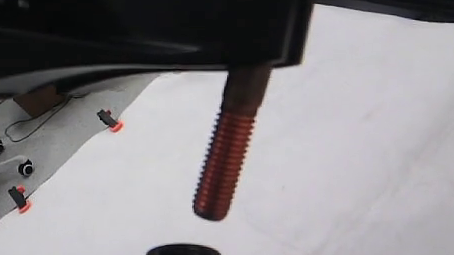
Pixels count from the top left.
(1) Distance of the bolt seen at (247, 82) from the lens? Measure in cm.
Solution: About 10.5 cm.
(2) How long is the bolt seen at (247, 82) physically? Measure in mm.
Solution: Somewhere around 36 mm.
